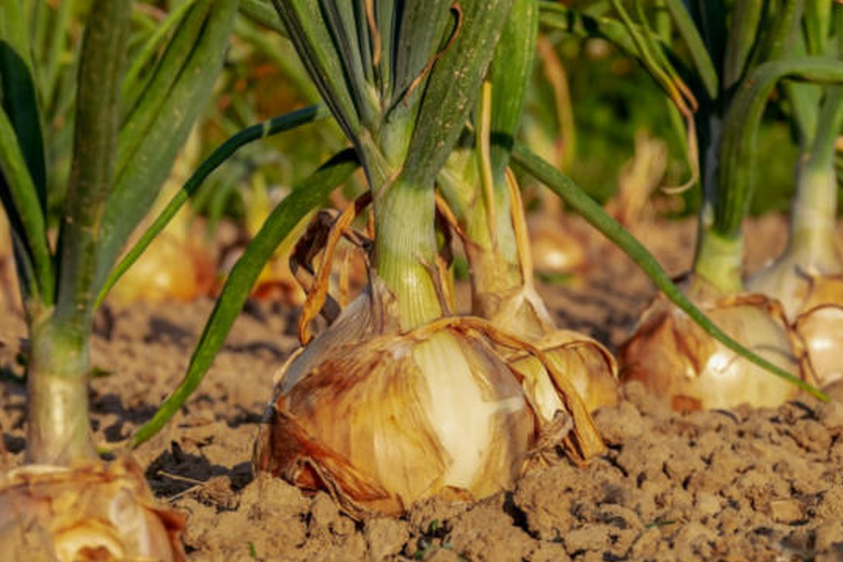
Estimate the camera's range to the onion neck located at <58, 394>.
57.8 cm
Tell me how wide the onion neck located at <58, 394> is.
1.9 cm
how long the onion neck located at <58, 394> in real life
4.8 cm
